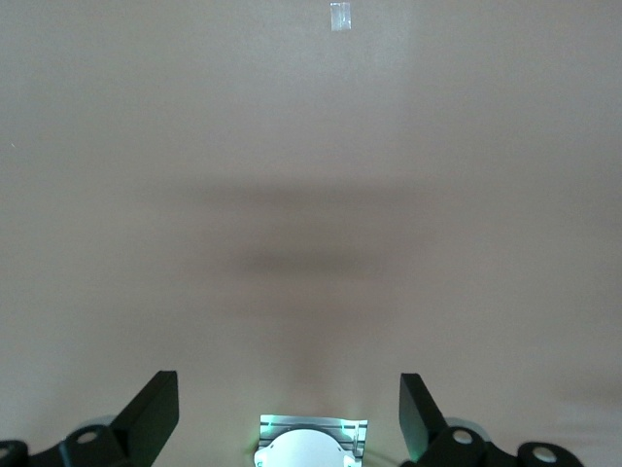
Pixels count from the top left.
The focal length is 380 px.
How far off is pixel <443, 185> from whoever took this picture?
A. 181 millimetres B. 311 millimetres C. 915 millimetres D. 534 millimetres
D. 534 millimetres
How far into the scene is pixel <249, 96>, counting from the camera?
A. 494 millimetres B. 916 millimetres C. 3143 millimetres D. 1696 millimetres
A. 494 millimetres
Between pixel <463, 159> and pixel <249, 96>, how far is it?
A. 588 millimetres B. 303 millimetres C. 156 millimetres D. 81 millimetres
B. 303 millimetres
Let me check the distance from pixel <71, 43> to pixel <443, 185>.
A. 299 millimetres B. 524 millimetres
B. 524 millimetres
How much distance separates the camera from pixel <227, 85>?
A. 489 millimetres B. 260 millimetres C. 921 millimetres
A. 489 millimetres
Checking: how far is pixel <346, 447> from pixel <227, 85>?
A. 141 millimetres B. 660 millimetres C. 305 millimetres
B. 660 millimetres
